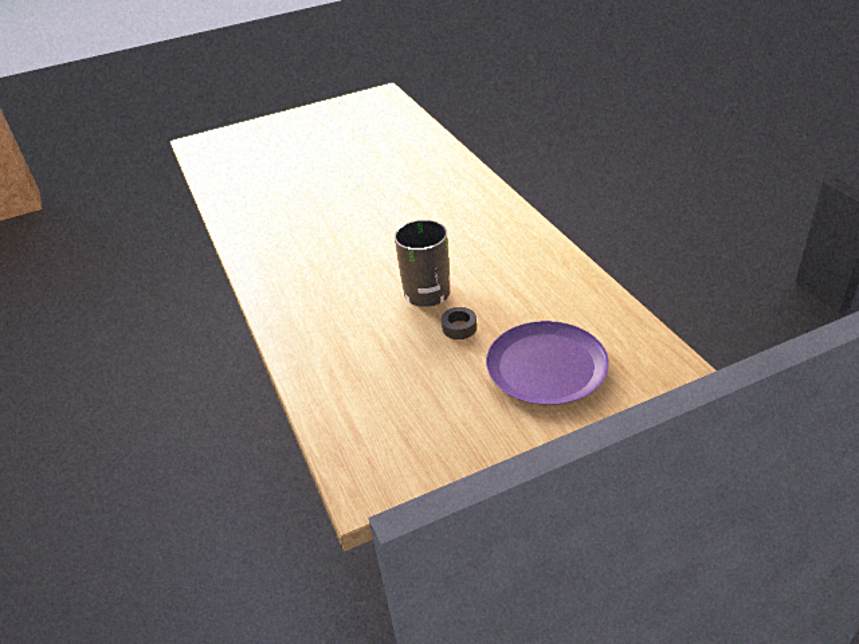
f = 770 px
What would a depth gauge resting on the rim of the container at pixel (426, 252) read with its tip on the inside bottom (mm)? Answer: 105
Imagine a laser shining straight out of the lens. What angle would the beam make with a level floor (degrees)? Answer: 40
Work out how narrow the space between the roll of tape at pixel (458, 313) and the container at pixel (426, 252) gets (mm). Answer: 39
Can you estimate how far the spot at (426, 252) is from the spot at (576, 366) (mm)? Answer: 264
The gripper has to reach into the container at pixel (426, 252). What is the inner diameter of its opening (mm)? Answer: 73
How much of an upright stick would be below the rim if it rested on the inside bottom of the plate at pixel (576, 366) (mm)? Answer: 10
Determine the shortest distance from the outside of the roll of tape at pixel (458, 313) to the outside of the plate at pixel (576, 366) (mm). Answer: 41
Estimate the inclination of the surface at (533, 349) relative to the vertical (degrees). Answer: 90
